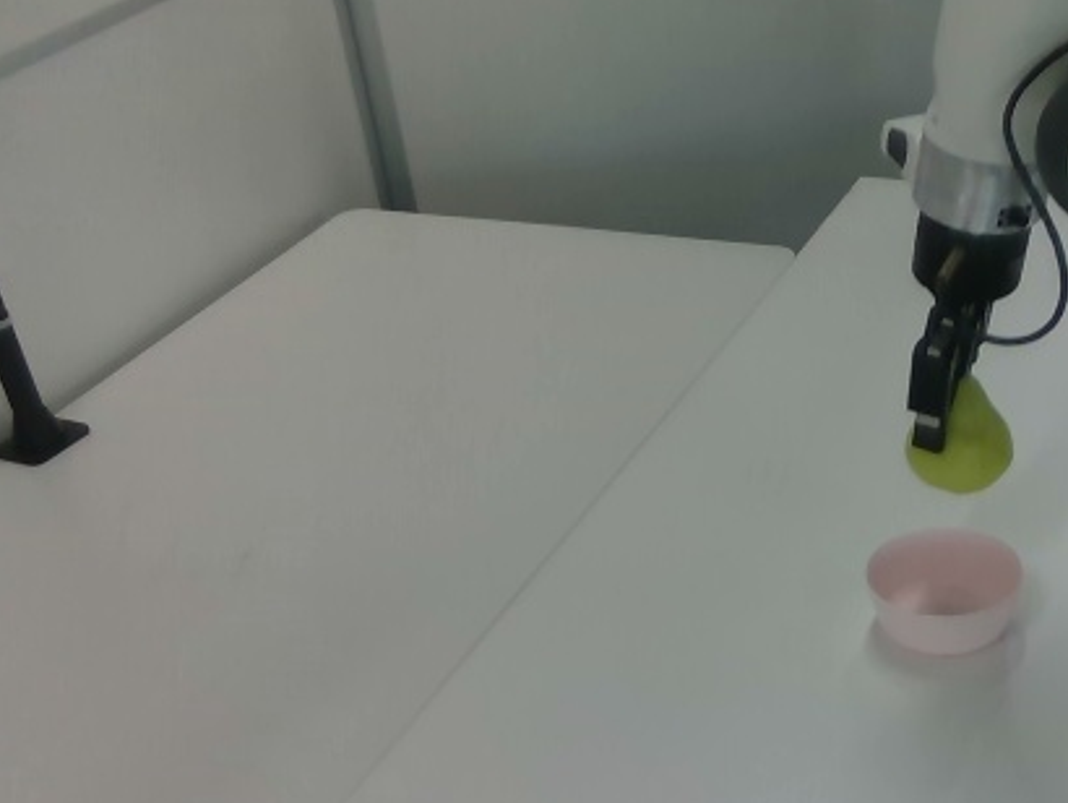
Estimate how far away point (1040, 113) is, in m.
0.96
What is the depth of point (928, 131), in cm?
98.7
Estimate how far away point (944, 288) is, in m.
1.04
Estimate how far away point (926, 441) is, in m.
1.12
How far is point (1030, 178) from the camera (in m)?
0.98
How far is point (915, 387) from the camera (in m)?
1.06
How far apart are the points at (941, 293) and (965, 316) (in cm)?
2.4
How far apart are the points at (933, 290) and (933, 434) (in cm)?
10.9
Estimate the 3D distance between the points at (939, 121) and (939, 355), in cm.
14.8
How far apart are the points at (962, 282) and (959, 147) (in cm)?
9.4
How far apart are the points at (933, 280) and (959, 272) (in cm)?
2.0
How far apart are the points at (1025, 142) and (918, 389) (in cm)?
17.8
